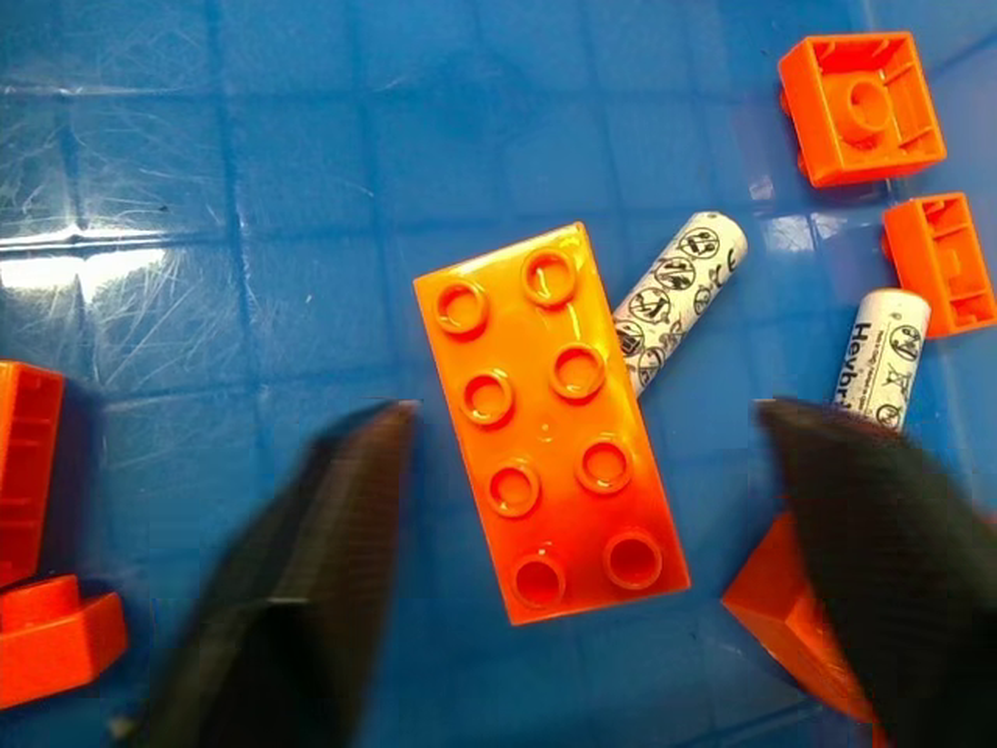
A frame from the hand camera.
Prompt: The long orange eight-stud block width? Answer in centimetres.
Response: 3.1 centimeters

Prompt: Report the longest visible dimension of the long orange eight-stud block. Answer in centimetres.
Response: 6.2 centimeters

